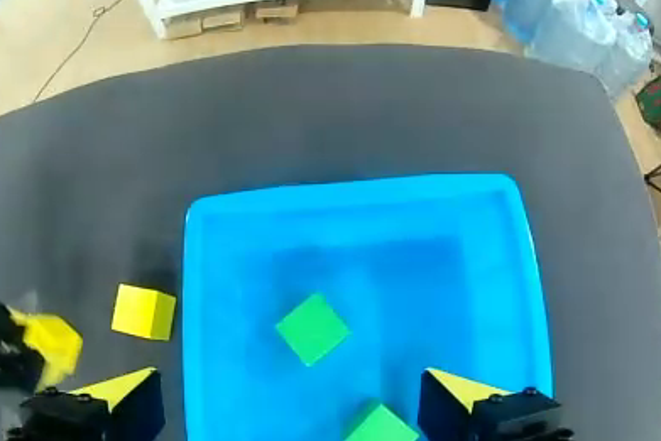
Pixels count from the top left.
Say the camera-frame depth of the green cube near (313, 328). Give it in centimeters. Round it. About 18 centimeters.
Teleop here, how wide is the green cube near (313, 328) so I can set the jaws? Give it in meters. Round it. Around 0.03 meters, I'd say.
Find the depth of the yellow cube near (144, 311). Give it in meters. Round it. Estimated at 0.20 meters.
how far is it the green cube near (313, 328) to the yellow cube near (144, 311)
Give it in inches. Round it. It's about 4 inches.
